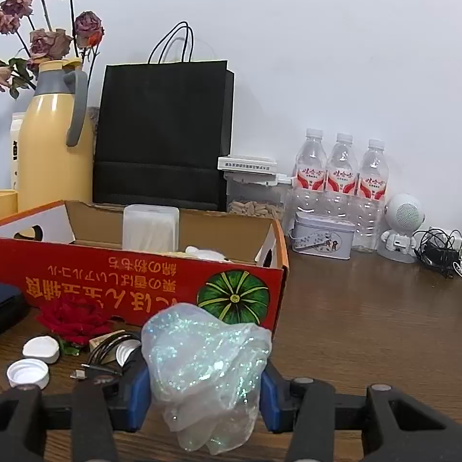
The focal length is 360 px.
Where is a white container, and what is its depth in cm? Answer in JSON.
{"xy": [317, 235], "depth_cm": 58.5}
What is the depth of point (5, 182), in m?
0.838
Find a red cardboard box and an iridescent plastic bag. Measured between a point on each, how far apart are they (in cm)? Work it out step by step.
Red cardboard box: pixel (57, 248), depth: about 29.7 cm
Iridescent plastic bag: pixel (207, 365), depth: about 11.8 cm
Difference across the image: about 14.2 cm
Depth difference = 29.7 - 11.8 = 17.9 cm
Straight-line distance = sqrt(difference across the image^2 + depth difference^2) = sqrt(14.2^2 + 17.9^2) = 22.8 cm
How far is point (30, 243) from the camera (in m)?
0.300
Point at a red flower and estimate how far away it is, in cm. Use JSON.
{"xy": [76, 318], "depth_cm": 26.8}
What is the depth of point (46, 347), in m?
0.246
